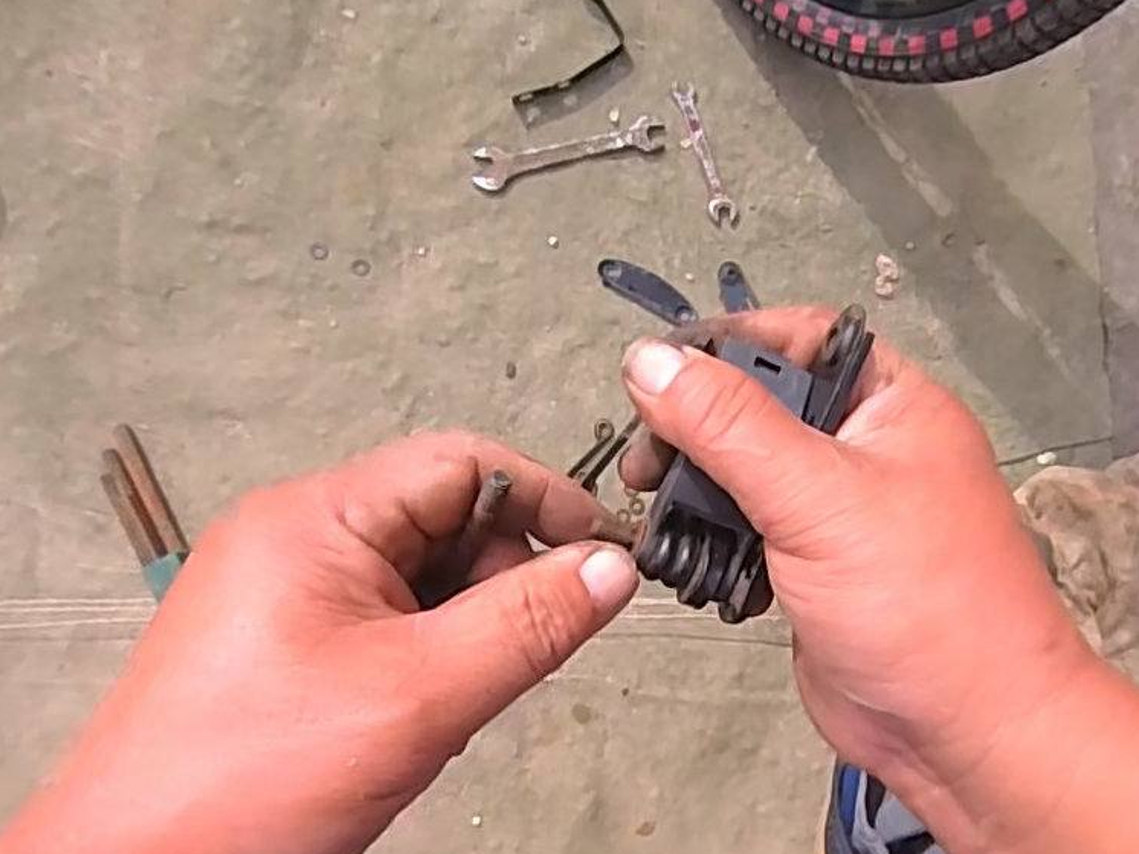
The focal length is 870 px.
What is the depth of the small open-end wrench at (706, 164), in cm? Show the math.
Opposite edges: (677, 84), (729, 228)
Actual span across the line of sight ~ 12.2 cm
Span in pixels = sqrt((729 - 677)**2 + (228 - 84)**2) = 153 px
Depth = focal length * actual span / span in pixels = 870 * 12.2 / 153 = 69.4 cm
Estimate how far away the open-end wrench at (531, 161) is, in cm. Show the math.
Opposite edges: (472, 173), (666, 135)
Actual span across the line of sight ~ 15.4 cm
Span in pixels = sqrt((666 - 472)**2 + (173 - 135)**2) = 198 px
Depth = focal length * actual span / span in pixels = 870 * 15.4 / 198 = 67.7 cm
